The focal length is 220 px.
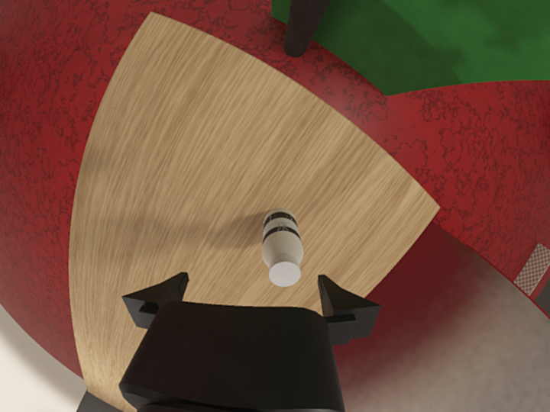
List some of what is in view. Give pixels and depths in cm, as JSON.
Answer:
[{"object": "bottle", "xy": [282, 247], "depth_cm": 22.1}]

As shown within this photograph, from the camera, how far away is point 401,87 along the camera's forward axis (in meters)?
0.636

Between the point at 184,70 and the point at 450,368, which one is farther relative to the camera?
the point at 450,368

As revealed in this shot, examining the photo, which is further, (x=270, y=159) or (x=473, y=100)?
(x=473, y=100)

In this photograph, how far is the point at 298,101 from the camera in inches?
10.33

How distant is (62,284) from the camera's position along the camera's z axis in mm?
1144

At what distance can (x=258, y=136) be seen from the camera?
277 millimetres

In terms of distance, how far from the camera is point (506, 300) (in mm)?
273

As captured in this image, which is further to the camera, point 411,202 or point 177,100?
point 411,202

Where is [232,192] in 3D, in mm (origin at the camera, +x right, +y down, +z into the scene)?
(-58, -18, 302)

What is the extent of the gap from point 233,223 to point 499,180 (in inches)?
63.85

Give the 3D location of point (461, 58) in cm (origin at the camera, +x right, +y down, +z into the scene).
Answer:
(41.7, -33.0, 29.8)

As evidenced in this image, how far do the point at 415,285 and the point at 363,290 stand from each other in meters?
0.338

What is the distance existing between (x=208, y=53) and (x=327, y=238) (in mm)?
312

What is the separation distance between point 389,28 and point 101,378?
1.622m

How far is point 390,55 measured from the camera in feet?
1.652

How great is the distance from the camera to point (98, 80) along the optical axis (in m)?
0.717

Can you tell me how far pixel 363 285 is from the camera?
36.5cm
